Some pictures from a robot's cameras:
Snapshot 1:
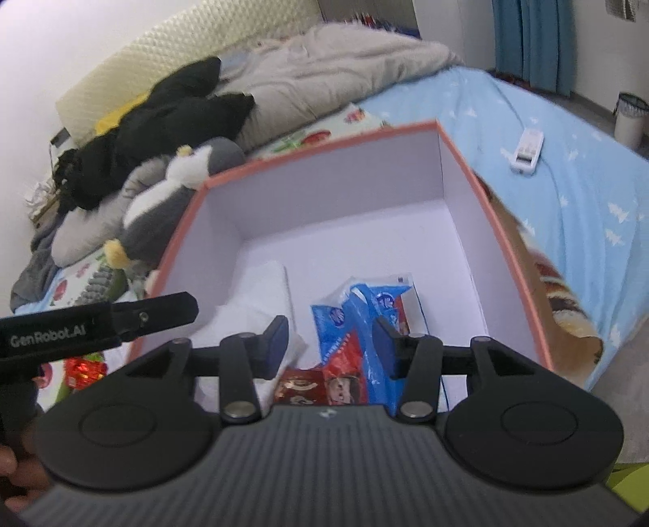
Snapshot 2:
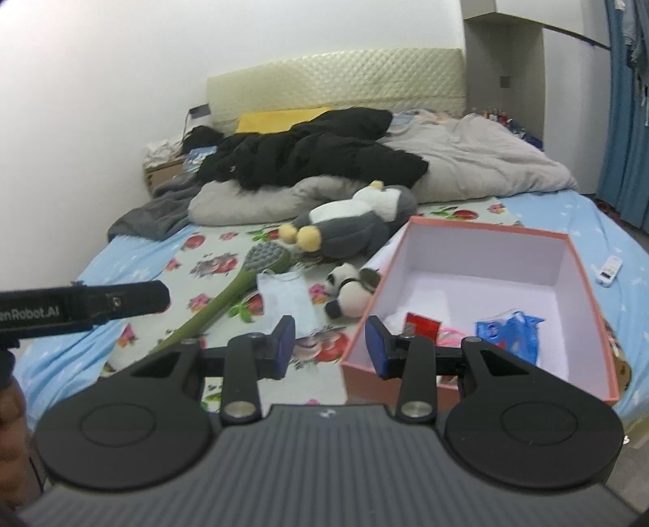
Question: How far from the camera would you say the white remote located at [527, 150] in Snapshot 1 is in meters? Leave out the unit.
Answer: 0.387

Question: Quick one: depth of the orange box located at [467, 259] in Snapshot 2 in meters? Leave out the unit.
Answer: 0.526

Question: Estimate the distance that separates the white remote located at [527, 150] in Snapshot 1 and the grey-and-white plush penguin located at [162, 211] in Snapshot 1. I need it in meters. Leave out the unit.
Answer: 0.588

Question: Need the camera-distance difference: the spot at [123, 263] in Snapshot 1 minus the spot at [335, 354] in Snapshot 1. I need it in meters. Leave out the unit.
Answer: 0.129

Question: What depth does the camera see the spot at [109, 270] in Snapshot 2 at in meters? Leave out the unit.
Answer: 0.739

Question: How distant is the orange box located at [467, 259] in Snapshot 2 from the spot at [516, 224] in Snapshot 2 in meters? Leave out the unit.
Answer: 0.279

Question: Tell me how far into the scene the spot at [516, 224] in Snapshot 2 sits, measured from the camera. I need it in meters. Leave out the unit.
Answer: 0.672

